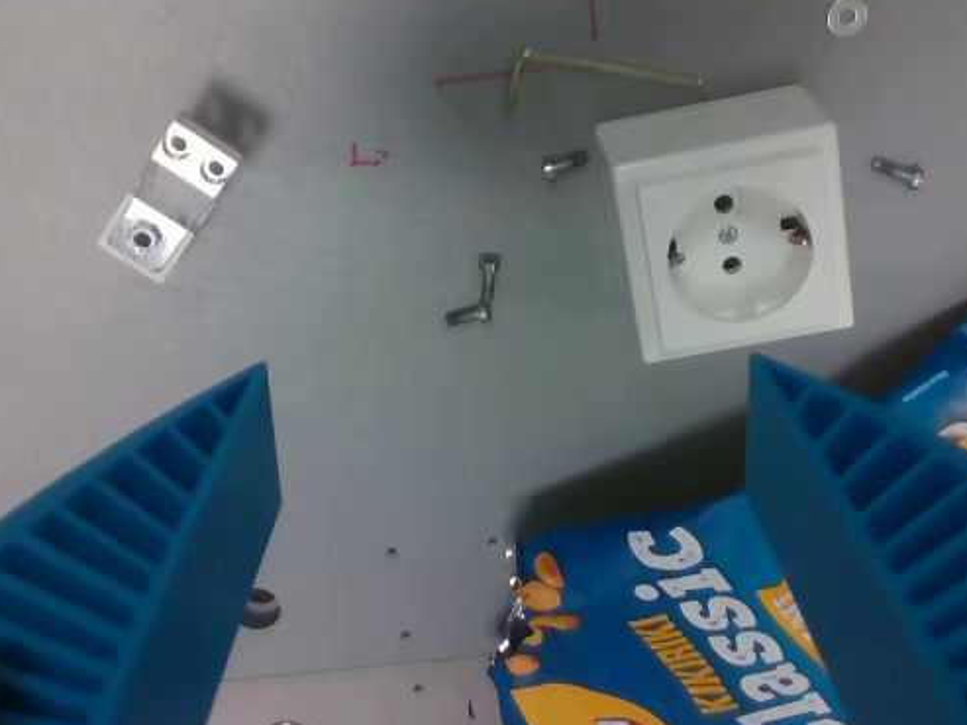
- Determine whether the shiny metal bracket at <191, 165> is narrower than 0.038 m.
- Yes.
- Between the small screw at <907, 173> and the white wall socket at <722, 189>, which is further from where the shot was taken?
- The small screw.
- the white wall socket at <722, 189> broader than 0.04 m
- Yes.
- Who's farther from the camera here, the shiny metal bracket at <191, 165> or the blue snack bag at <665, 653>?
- I'd go with the blue snack bag.
